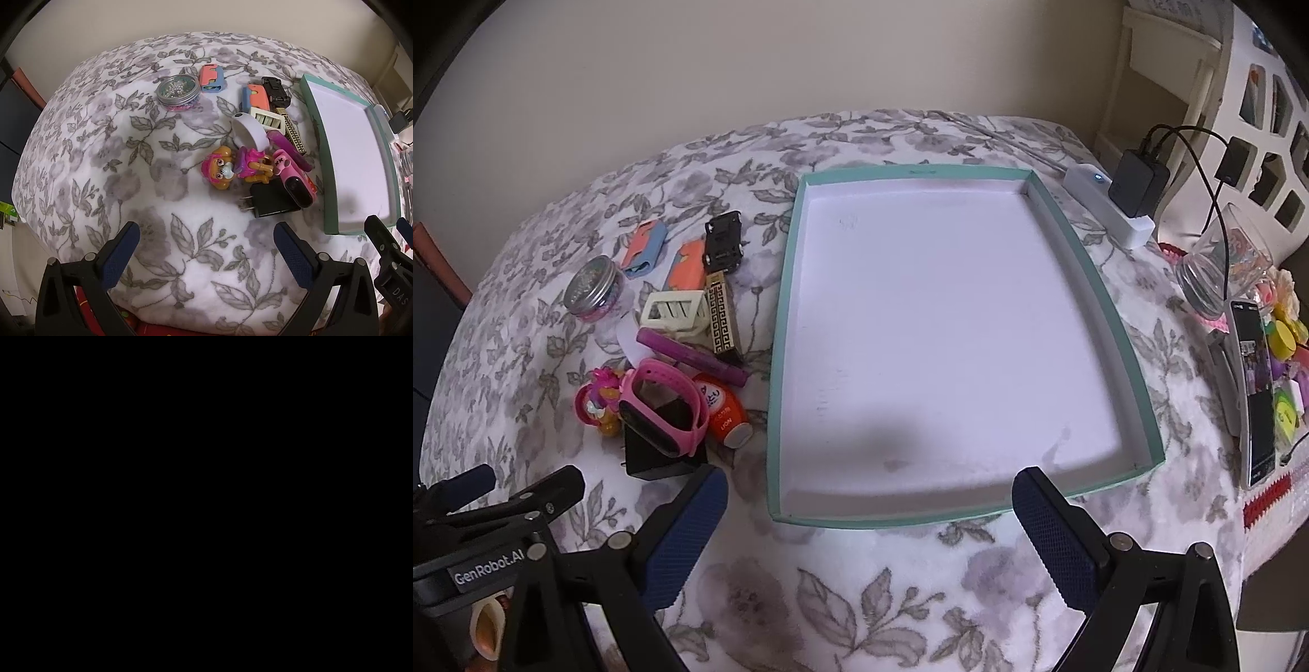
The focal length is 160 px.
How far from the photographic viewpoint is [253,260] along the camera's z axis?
0.533 ft

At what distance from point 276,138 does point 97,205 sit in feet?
0.856

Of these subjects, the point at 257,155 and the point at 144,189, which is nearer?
the point at 257,155

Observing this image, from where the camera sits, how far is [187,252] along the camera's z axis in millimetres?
171

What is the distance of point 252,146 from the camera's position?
0.177m

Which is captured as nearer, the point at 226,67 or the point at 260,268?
the point at 260,268

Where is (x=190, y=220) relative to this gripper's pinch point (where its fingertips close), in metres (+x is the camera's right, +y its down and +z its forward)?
(-0.017, 0.016, 0.054)

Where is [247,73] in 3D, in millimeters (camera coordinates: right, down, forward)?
(85, -208, 261)

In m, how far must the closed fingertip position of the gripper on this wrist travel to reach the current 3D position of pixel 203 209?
0.057

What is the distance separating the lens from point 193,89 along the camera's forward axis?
21.1cm

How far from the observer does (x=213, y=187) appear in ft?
0.642

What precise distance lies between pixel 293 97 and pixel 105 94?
0.408 m

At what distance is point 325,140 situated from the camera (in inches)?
6.85

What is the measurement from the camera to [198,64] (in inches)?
11.09

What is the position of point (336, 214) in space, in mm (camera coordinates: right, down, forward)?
(159, 44, 142)

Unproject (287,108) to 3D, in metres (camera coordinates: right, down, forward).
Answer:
(0.142, -0.119, 0.228)

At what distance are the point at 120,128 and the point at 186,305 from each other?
286 mm

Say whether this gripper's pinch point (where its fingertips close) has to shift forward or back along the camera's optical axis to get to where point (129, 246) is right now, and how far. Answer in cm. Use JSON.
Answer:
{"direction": "back", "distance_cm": 4.4}

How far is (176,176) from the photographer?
203mm

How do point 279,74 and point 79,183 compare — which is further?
point 279,74

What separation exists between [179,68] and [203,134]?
0.595ft

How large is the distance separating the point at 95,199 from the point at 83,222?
1.81 inches

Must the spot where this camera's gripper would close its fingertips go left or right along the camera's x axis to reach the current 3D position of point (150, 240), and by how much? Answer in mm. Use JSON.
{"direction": "left", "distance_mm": 69}

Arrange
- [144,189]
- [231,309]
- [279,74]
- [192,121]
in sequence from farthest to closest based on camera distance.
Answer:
[279,74]
[192,121]
[144,189]
[231,309]

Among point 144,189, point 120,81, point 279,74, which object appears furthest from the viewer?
point 120,81

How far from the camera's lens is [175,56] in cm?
29.3

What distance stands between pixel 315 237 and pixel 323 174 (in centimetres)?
8.9
